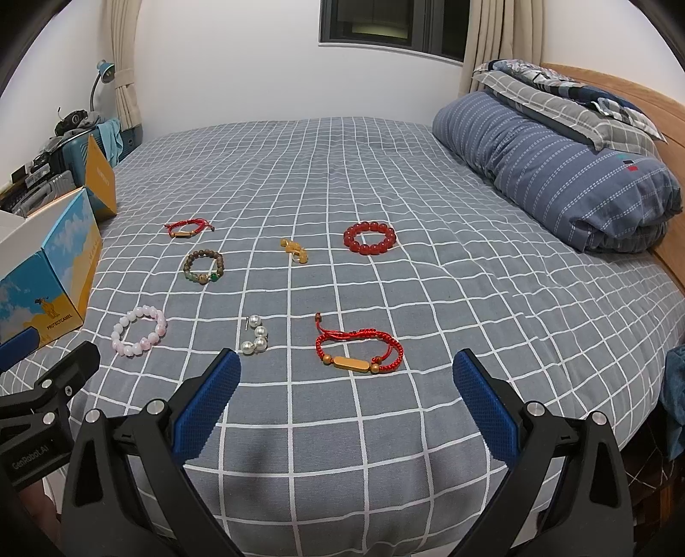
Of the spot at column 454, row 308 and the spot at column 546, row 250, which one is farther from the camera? The spot at column 546, row 250
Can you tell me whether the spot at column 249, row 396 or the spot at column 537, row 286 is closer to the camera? The spot at column 249, row 396
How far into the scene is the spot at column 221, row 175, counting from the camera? Around 60.4 cm
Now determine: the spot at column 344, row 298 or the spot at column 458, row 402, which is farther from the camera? The spot at column 344, row 298
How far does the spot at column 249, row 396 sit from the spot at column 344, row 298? Around 13.5 cm
